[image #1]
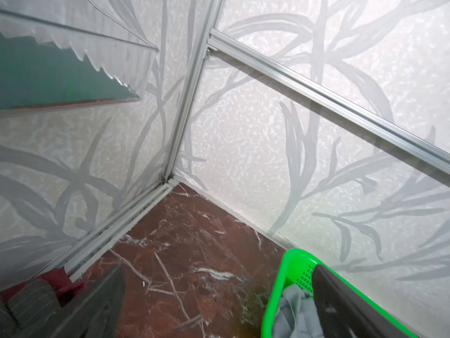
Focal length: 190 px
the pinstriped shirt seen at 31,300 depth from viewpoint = 23.1 cm.
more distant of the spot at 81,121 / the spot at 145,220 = The spot at 145,220.
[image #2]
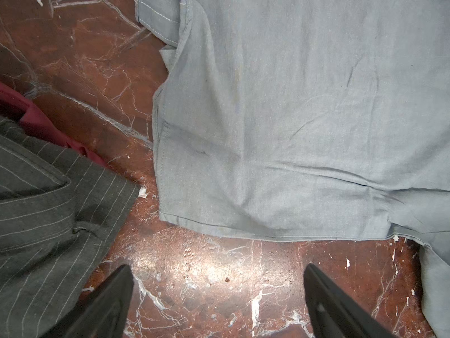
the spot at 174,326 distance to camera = 22.6 cm.
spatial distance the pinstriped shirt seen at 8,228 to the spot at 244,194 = 21.1 cm.
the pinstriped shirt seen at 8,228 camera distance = 13.0 cm.
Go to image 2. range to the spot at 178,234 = 22.7 cm.
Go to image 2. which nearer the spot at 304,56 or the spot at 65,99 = The spot at 65,99.
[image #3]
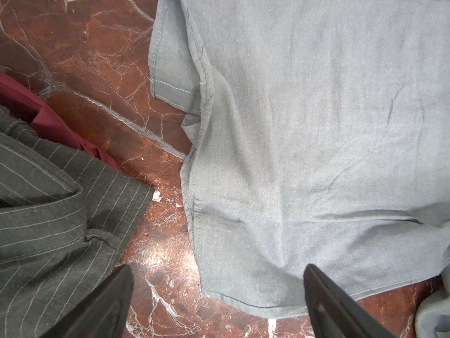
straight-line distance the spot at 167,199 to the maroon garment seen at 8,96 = 15.8 cm.
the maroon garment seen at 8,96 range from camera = 15.1 cm.
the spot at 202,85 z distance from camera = 20.0 cm.
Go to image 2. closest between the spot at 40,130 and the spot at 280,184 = The spot at 40,130.
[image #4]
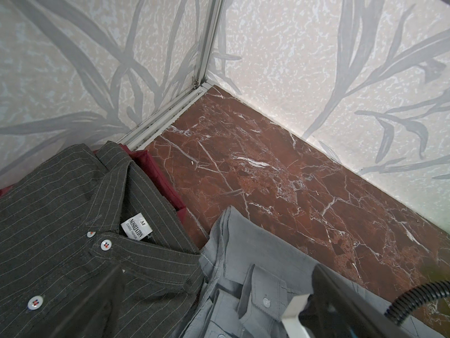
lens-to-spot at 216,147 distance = 46.4 cm.
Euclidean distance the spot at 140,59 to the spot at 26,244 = 33.8 cm.
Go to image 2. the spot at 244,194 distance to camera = 24.0 cm.
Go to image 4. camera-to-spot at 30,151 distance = 26.9 cm.
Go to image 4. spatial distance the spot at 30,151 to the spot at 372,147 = 77.2 cm.
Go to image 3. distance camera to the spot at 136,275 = 21.0 cm.
